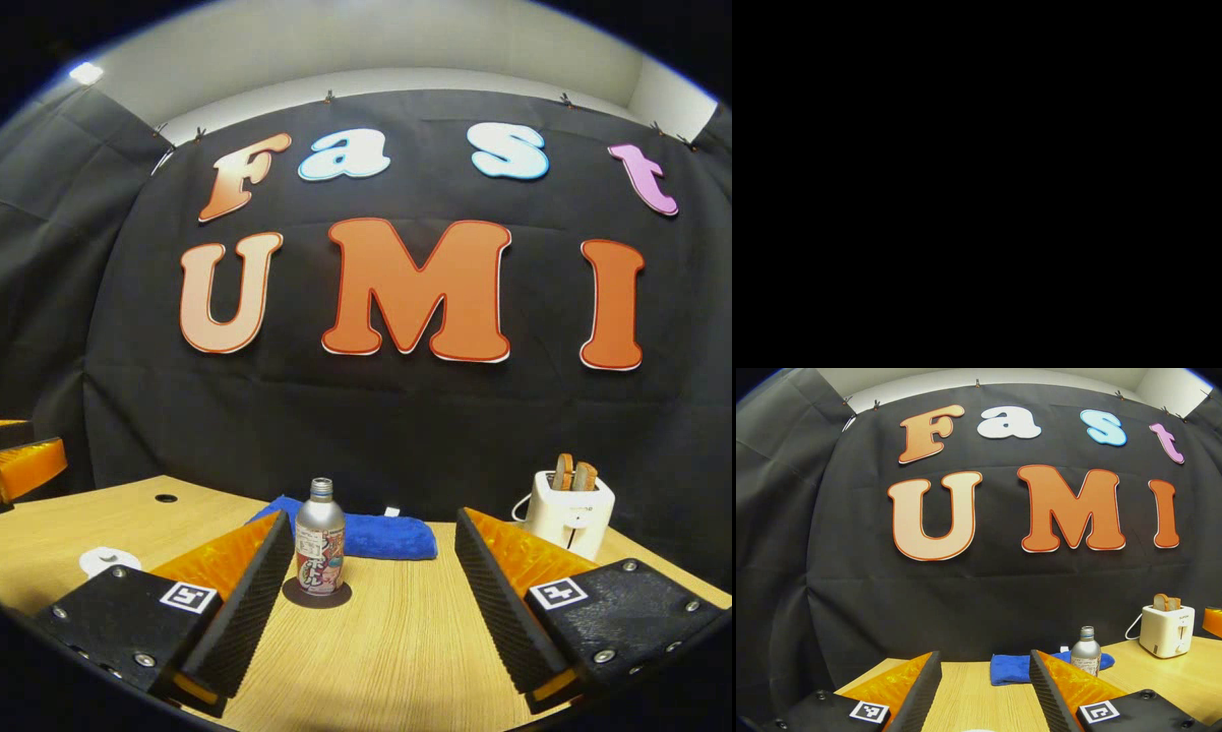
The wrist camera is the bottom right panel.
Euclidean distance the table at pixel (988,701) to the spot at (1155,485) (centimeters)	98.0
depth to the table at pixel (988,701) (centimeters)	36.5
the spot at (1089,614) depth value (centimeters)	59.3
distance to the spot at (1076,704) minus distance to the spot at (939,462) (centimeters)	-62.8
